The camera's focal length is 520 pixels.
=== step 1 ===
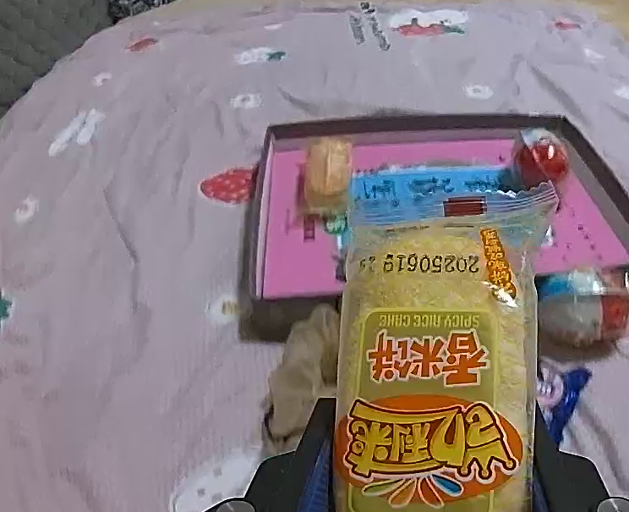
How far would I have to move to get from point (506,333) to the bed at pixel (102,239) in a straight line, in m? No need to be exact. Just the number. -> 0.40
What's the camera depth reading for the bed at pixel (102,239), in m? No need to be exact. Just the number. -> 0.43
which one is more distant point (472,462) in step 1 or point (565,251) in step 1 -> point (565,251) in step 1
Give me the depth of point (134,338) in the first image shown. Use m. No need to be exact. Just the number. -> 0.34
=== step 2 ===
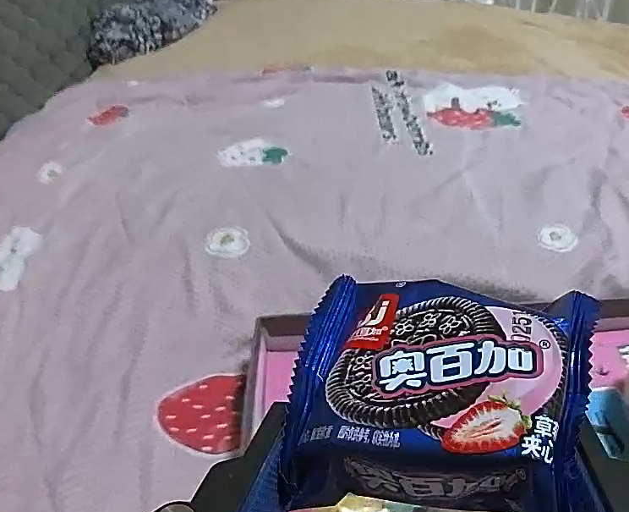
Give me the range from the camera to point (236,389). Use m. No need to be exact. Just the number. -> 0.31
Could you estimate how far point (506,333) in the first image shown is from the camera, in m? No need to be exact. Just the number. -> 0.10
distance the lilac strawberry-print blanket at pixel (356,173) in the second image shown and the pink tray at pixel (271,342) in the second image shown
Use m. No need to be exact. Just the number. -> 0.22
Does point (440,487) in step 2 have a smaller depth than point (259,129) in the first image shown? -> yes
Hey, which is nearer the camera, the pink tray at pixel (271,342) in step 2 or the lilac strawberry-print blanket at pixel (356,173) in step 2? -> pink tray
